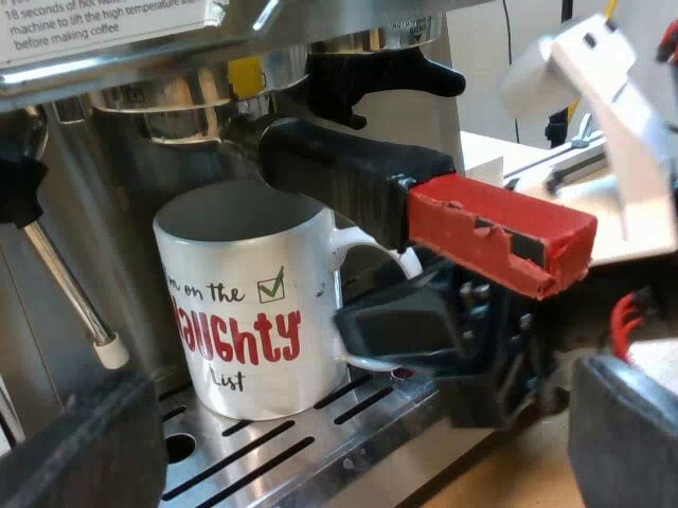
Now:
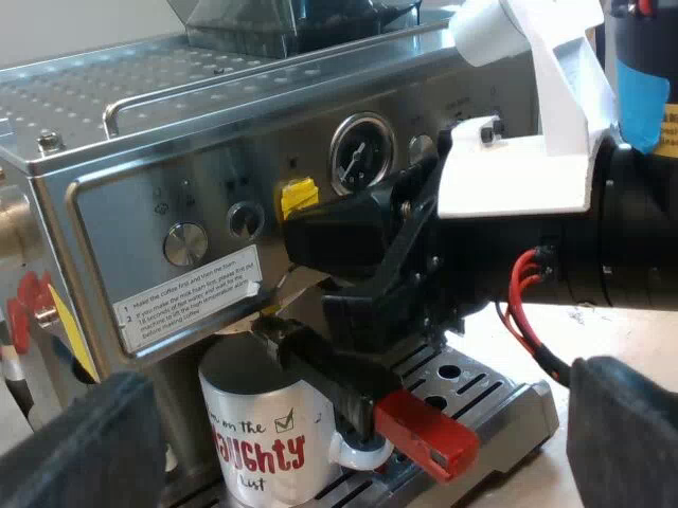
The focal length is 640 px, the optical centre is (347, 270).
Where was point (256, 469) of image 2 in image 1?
[233, 358]
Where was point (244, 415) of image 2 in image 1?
[213, 273]
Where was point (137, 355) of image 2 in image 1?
[5, 78]
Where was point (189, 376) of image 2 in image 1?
[144, 239]
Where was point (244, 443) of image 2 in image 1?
[214, 319]
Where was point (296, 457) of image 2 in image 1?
[288, 343]
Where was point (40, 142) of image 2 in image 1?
out of view
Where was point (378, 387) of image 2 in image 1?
[416, 169]
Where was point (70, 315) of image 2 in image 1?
out of view
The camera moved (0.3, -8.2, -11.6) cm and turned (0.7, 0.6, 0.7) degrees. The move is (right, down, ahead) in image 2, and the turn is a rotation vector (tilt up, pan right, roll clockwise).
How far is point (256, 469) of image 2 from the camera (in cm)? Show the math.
Match in image 1: (233, 358)
Lens distortion: small
Without the rotation = (233, 358) rotated by (-0.7, -0.6, -0.7) degrees = (227, 368)
Shift in y = 368 − 469 = -101 px
Pixels from centre = 368 − 270 = 98 px
Depth = (focal length × move down − pixels from centre × move ahead) / shift = (640 × (-8.2) − 98 × (-11.6)) / (-101) = (-5248 − (-1136.8)) / (-101) = -4111.2 / (-101) = 40.7 cm
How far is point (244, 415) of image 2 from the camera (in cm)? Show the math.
Match in image 1: (213, 273)
Lens distortion: small
Without the rotation = (213, 273) rotated by (-0.7, -0.6, -0.7) degrees = (206, 283)
Shift in y = 283 − 415 = -132 px
Pixels from centre = 283 − 270 = 13 px
Depth = (focal length × move down − pixels from centre × move ahead) / shift = (640 × (-8.2) − 13 × (-11.6)) / (-132) = (-5248 − (-150.8)) / (-132) = -5097.2 / (-132) = 38.6 cm
